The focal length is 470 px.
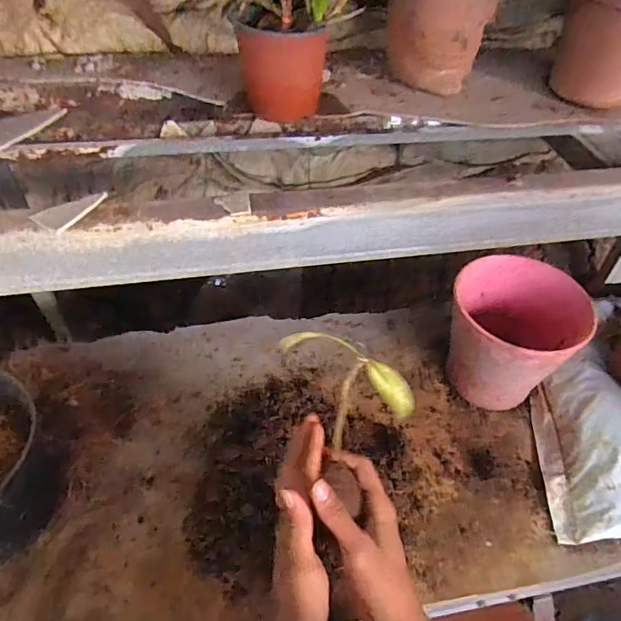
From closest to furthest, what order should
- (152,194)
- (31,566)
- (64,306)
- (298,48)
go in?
(31,566) → (298,48) → (152,194) → (64,306)

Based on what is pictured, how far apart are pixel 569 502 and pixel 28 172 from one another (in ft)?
3.380

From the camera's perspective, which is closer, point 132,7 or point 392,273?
point 132,7

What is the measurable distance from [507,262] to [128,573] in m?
0.554

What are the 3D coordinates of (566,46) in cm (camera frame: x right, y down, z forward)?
(35.1, -36.1, 64.5)

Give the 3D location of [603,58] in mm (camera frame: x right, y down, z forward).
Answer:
(386, -331, 616)

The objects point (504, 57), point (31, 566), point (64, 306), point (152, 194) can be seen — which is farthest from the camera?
point (64, 306)

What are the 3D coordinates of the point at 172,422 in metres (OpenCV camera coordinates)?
(-0.163, 0.134, 0.569)

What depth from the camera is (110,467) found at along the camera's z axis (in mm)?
526

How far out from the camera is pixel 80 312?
3.887ft

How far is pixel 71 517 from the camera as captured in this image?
493mm

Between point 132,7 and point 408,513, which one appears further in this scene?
point 132,7

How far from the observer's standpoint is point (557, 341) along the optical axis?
55.7cm

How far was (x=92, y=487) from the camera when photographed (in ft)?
1.684

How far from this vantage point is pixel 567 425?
0.548 m

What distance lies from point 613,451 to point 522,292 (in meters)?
0.211

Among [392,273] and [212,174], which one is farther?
[392,273]

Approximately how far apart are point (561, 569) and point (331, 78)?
663 mm

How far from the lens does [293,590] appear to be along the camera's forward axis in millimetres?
321

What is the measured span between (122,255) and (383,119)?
374mm

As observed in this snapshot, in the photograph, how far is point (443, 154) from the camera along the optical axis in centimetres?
93.8

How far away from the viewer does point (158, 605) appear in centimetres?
44.0

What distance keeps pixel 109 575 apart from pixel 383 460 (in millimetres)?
299
